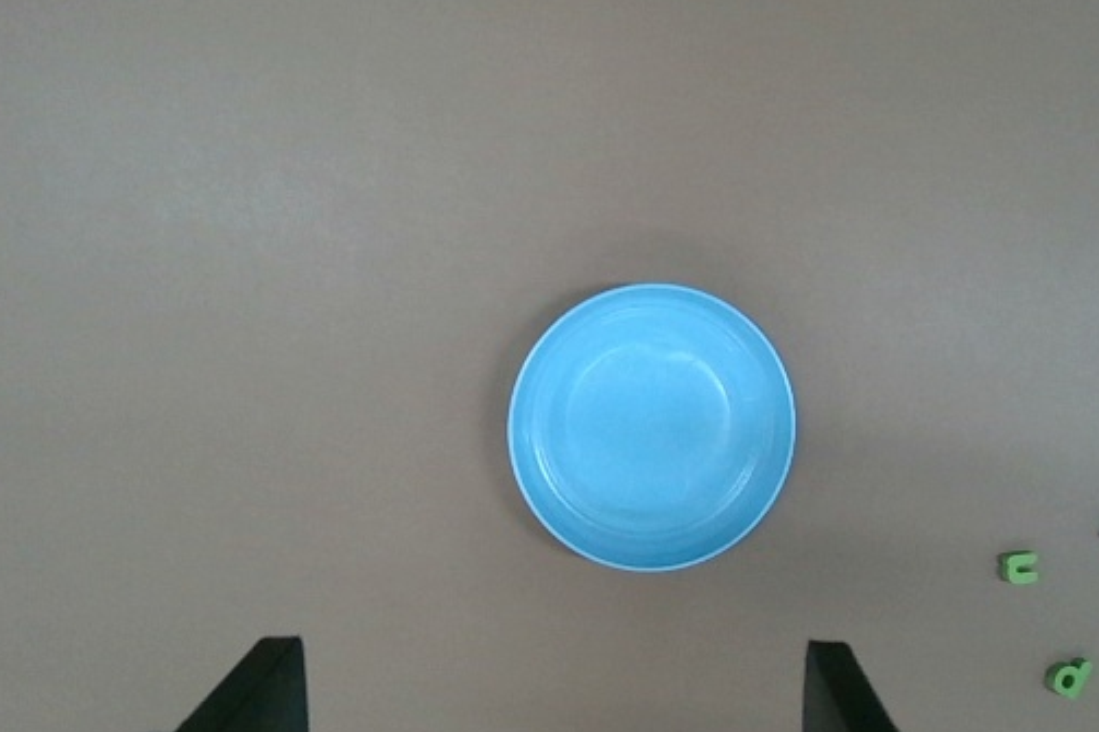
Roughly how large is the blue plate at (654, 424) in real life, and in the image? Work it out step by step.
True span ≈ 20.1 cm
Edge pixels: (507, 428), (796, 428)
Span in the image = 796 − 507 = 289 px
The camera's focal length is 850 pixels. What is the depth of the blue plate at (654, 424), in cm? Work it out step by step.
Distance from the camera = focal length × true span / span in the image = 850 × 20.1 / 289 = 59.1 cm
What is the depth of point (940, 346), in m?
0.631
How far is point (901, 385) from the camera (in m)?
0.630
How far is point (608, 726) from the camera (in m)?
0.624
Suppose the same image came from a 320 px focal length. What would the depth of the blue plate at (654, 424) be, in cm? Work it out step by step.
Distance from the camera = focal length × true span / span in the image = 320 × 20.1 / 289 = 22.3 cm
